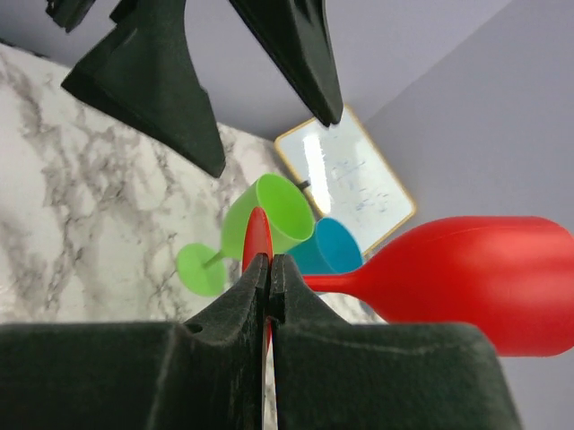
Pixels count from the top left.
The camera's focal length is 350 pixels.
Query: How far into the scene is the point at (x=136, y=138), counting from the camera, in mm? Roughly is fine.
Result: 500 millimeters, roughly.
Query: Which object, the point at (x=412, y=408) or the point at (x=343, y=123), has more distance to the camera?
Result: The point at (x=343, y=123), I'd say.
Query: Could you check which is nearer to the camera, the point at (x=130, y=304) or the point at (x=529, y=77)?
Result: The point at (x=130, y=304).
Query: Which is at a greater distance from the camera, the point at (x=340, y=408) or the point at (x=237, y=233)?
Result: the point at (x=237, y=233)
